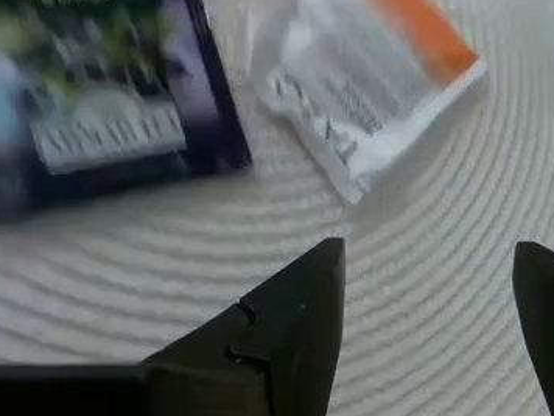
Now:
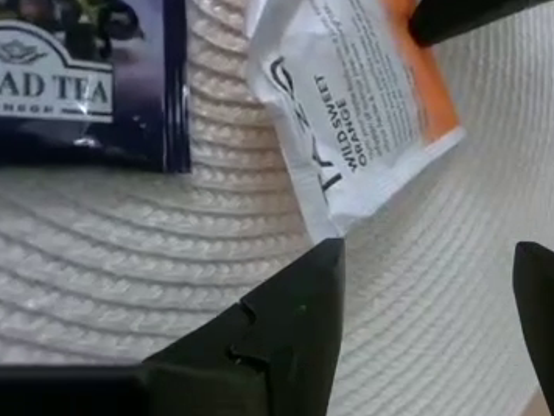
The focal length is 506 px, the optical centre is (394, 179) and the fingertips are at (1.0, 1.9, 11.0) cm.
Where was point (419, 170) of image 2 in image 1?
[440, 112]
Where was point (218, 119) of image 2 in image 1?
[265, 123]
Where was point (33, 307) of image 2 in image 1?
[173, 295]
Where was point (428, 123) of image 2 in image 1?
[439, 70]
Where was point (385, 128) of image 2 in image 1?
[391, 91]
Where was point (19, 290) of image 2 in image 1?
[159, 285]
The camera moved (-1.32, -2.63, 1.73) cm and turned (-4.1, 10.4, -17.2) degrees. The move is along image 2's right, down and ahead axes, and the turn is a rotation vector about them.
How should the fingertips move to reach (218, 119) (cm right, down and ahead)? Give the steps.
Match in image 1: (265, 123)
Lens distortion: small
Corrected for the turn = (265, 123) rotated by (4.1, -10.4, 17.2) degrees = (191, 29)
Disparity in y = 29 - 119 = -90 px
Pixels from centre = 29 - 179 = -150 px
Depth = (focal length * move down - pixels from centre * move ahead) / disparity = (506 * (-2.63) - (-150) * 1.73) / (-90) = (-1330.78 - (-259.5)) / (-90) = -1071.28 / (-90) = 11.9 cm
Right of the camera = (x - centre x) * depth / focal length = (218 - 394) * 11.9 / 506 = -4.1 cm
Down from the camera = (y - centre y) * depth / focal length = (119 - 179) * 11.9 / 506 = -1.4 cm
Offset = (right, down, depth) - fingertips = (-4.1, -1.4, 11.9) - (1.0, 1.9, 11.0) = (-5.1, -3.3, 0.9) cm
Is that point where the fingertips would close? no
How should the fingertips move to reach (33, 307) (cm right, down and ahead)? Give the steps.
Match in image 1: (173, 295)
Lens distortion: small
Corrected for the turn = (173, 295) rotated by (4.1, -10.4, 17.2) degrees = (34, 177)
Disparity in y = 177 - 307 = -130 px
Pixels from centre = 177 - 179 = -2 px
Depth = (focal length * move down - pixels from centre * move ahead) / disparity = (506 * (-2.63) - (-2) * 1.73) / (-130) = (-1330.78 - (-3.46)) / (-130) = -1327.32 / (-130) = 10.2 cm
Right of the camera = (x - centre x) * depth / focal length = (33 - 394) * 10.2 / 506 = -7.3 cm
Down from the camera = (y - centre y) * depth / focal length = (307 - 179) * 10.2 / 506 = 2.6 cm
Offset = (right, down, depth) - fingertips = (-7.3, 2.6, 10.2) - (1.0, 1.9, 11.0) = (-8.3, 0.7, -0.8) cm
Is that point where the fingertips would close? no
